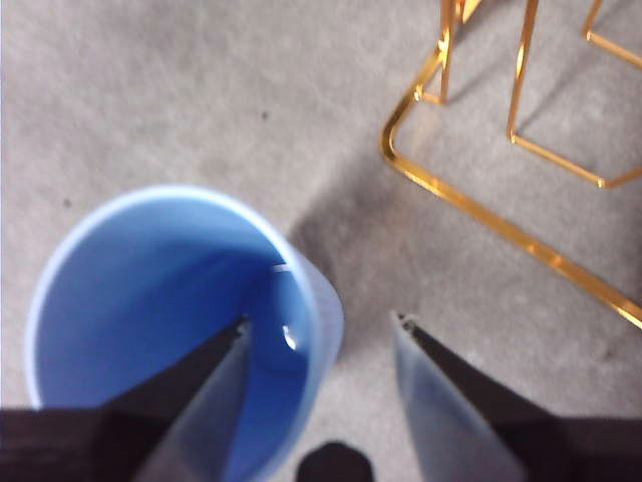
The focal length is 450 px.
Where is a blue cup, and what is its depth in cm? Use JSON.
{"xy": [164, 265], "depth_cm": 15.8}
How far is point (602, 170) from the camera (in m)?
0.195
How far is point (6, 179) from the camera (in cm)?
25.9
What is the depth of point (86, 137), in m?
0.251
